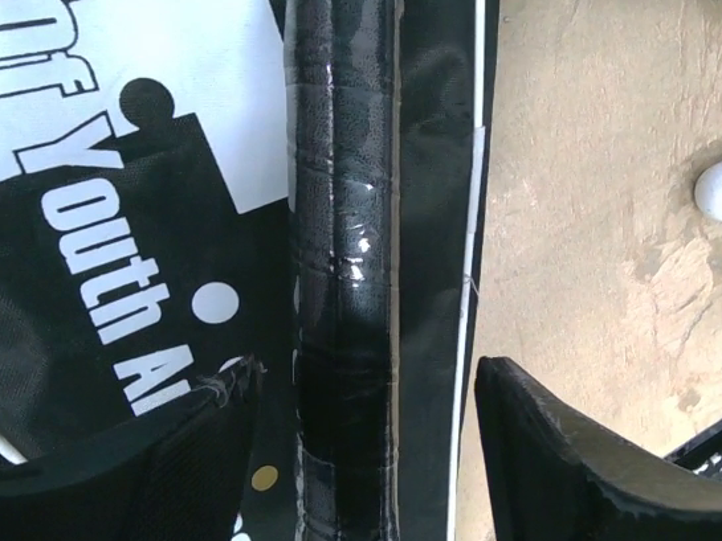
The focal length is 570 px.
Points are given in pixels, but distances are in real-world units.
- The point at x=204, y=1 from the point at x=567, y=378, distance?
- 0.207 m
- Which one's further back, the point at x=323, y=361 or the point at x=567, y=378?
- the point at x=567, y=378
- Distance of the point at x=317, y=208 relative to the point at x=276, y=221?
- 0.030 m
- Is the distance from the camera to the point at x=146, y=524 greater than the distance to the point at x=204, y=1?
- no
- I need to know if the point at x=317, y=208 is closer than 0.3 m to the camera.
- yes
- The point at x=276, y=221 or the point at x=225, y=421, farther from camera?
- the point at x=276, y=221
